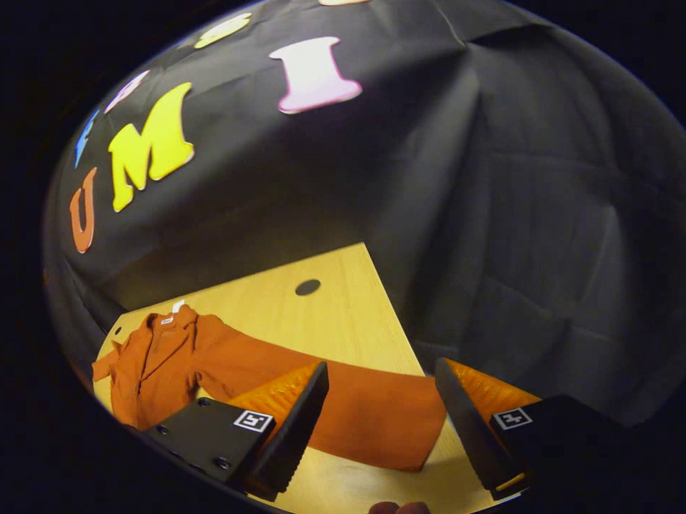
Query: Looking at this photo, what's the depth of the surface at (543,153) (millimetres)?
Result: 276
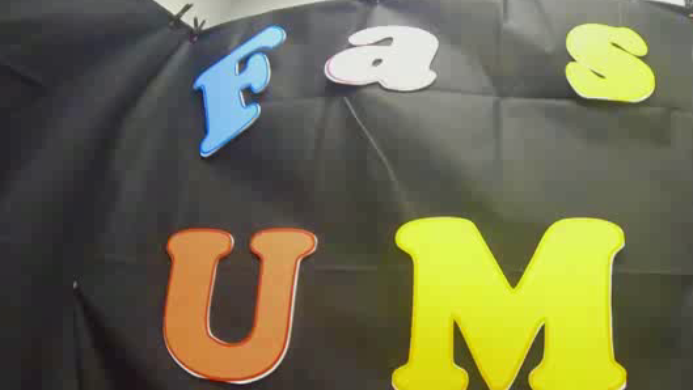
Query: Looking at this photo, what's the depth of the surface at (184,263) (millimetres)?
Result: 776
